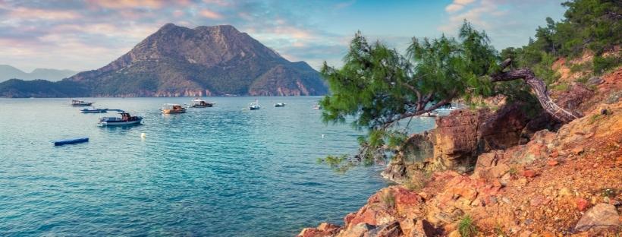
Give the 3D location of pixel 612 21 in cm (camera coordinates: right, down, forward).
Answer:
(2009, -644, 2547)

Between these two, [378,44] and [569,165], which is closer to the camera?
[569,165]

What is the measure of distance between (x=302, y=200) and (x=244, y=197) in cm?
429

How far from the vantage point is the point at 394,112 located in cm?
1614

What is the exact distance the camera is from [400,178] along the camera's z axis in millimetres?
30953

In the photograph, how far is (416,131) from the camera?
6153 cm

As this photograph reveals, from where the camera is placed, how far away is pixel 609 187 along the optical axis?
8359 mm

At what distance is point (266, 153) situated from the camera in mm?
45844

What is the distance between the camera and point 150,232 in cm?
2048

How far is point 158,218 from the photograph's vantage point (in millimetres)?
22672

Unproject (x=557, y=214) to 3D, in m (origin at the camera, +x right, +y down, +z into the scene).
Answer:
(5.33, 2.07, 8.26)

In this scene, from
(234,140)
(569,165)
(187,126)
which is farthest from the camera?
(187,126)

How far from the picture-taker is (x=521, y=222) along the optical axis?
28.0 feet

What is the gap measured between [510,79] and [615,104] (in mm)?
3704

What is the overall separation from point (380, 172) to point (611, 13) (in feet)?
65.8

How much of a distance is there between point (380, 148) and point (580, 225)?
898 cm

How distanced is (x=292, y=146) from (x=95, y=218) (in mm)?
29885

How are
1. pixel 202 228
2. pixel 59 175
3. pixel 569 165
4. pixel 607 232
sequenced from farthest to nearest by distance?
pixel 59 175, pixel 202 228, pixel 569 165, pixel 607 232

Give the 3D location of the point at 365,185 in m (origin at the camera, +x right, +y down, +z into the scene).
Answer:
(4.21, 5.21, 29.64)

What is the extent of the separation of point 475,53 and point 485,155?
156 inches

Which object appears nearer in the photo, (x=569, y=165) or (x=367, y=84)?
(x=569, y=165)

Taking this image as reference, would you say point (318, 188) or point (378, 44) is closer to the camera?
point (378, 44)

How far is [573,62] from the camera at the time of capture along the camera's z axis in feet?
155
